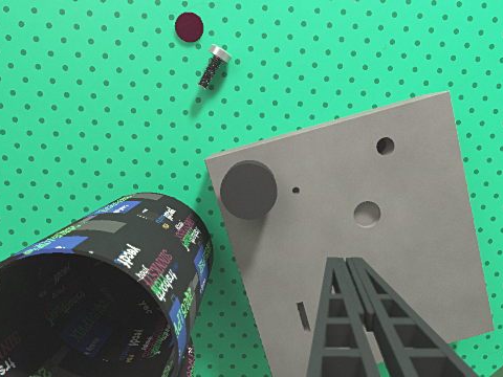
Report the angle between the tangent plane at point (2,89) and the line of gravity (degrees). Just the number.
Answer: 90
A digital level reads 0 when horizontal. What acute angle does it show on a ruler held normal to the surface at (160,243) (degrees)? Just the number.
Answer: 0
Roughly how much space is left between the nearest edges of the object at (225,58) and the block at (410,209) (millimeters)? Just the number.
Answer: 42
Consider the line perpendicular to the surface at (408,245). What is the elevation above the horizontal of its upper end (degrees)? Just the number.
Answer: 90
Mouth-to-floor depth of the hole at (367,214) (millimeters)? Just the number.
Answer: 4
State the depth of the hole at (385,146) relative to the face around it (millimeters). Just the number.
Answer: 16
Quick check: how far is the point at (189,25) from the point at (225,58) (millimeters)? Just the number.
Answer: 35
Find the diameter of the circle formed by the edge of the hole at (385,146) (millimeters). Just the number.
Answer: 11
